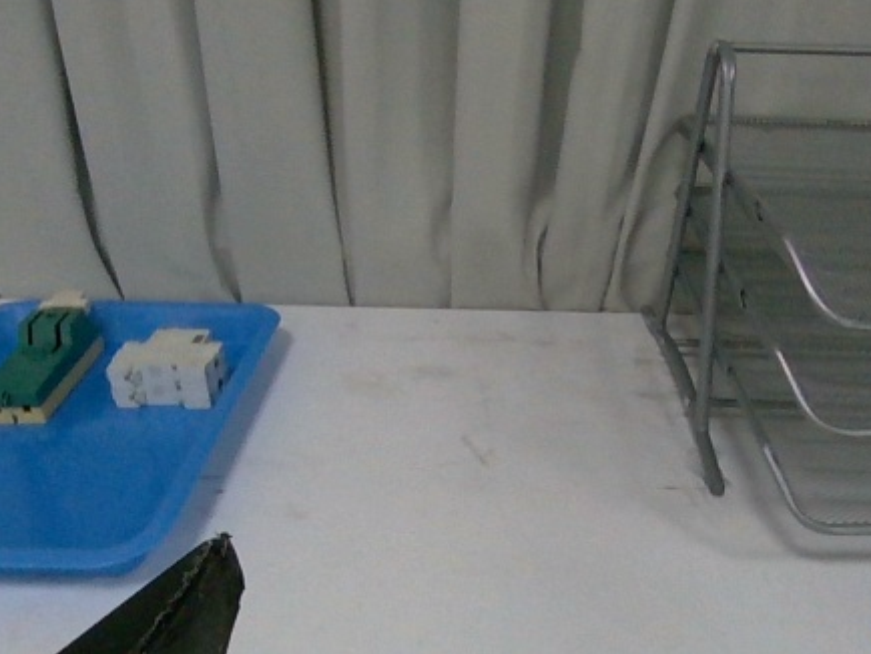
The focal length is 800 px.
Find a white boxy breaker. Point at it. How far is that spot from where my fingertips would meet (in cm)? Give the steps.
Where the fingertips would meet: pixel (549, 548), depth ~ 10.2 cm
White boxy breaker: pixel (167, 372), depth ~ 59.5 cm
Forward = object depth - fingertip depth = 59.5 - 10.2 = 49.3 cm
Right of the fingertips ~ -24.1 cm
Down from the fingertips ~ -2.7 cm
Total distance = sqrt(forward**2 + right**2 + down**2) = sqrt(49.3**2 + (-24.1)**2 + (-2.7)**2) = 54.9 cm
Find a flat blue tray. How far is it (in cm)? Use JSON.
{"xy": [19, 448], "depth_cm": 56.3}
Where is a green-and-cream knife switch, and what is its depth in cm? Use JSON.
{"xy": [41, 362], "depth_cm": 61.2}
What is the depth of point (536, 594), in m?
0.454
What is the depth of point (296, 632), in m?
0.426
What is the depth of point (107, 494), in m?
0.522
